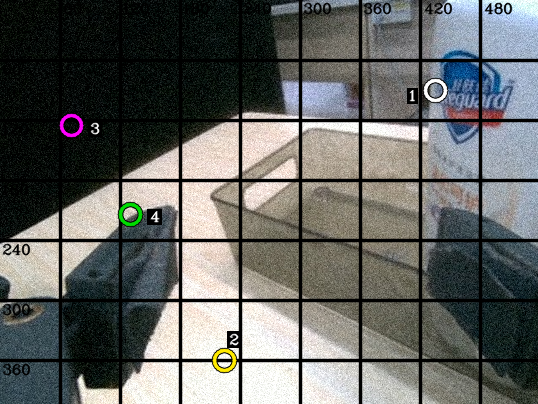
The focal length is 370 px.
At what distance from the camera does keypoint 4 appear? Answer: around 49.0 cm
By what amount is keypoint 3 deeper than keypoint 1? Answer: around 103.9 cm
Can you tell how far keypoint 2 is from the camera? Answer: around 27.0 cm
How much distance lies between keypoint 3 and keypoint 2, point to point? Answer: around 120.3 cm
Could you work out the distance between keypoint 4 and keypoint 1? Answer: around 41.5 cm
